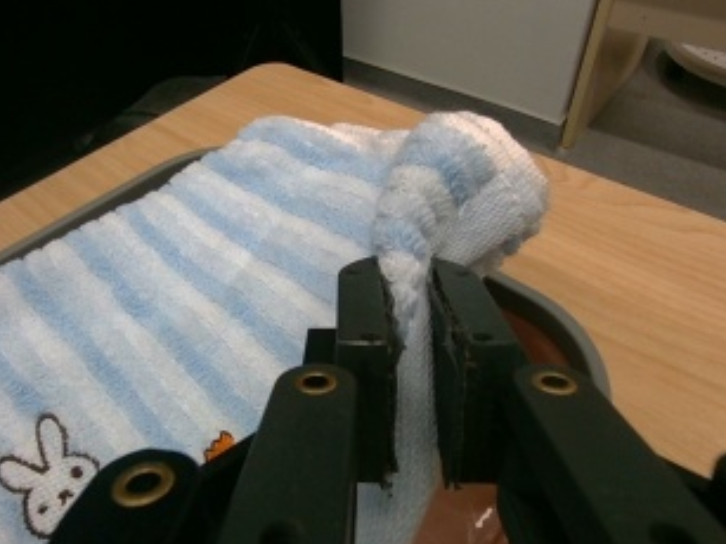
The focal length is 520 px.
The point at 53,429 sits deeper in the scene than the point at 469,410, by 3.1 cm.
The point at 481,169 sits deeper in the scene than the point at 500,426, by 4.0 cm.
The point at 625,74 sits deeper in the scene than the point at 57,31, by 45.4 cm.
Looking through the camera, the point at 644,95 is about 151.3 cm away.
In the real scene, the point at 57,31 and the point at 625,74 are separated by 151.1 cm, point to point.
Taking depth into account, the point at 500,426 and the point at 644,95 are 173.9 cm apart.
